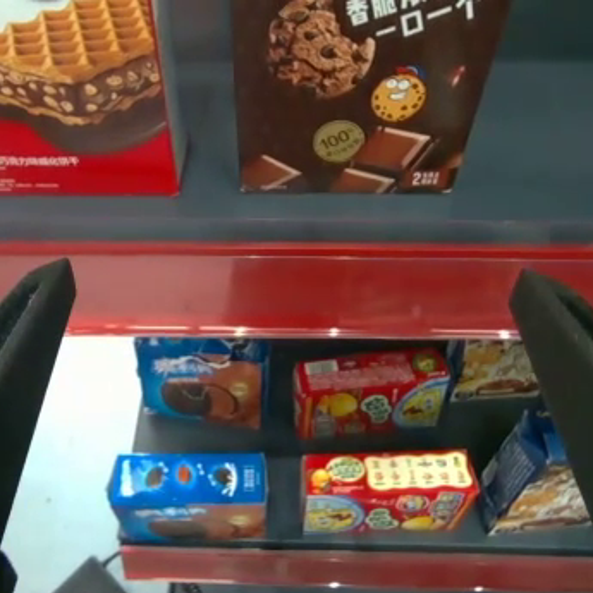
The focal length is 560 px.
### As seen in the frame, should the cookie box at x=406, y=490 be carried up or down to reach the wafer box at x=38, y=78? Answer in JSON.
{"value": "up"}

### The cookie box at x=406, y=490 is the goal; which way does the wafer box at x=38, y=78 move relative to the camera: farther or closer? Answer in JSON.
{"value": "farther"}

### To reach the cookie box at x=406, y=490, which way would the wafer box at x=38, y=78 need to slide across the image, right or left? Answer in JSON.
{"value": "right"}

